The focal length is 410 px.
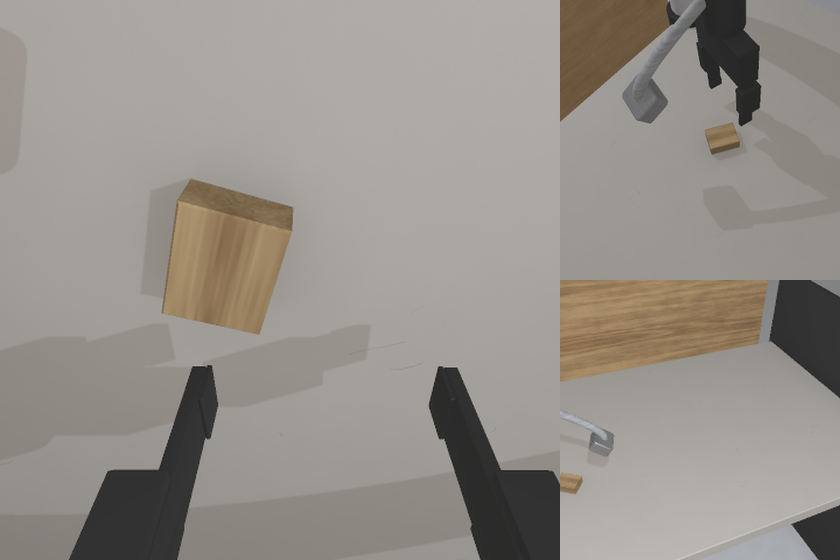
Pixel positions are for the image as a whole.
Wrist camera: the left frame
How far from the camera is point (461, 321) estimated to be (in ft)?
0.565

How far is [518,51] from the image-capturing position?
115mm

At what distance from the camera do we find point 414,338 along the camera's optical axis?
7.03 inches

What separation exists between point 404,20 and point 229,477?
0.785ft

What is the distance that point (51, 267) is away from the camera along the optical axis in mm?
167

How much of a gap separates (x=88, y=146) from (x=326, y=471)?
0.670ft

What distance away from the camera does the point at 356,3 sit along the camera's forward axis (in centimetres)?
11.2

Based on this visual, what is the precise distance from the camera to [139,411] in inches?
8.41

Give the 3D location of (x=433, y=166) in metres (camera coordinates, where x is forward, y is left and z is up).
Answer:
(0.136, -0.052, 0.038)

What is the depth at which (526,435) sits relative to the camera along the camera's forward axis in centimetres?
21.4

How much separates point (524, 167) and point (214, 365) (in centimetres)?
14.9

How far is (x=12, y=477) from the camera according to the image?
0.251 metres

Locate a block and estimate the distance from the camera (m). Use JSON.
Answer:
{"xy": [226, 255], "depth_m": 0.136}

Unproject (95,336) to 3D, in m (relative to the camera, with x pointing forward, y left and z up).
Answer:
(0.186, 0.080, -0.025)

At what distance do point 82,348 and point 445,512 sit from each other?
24.1cm
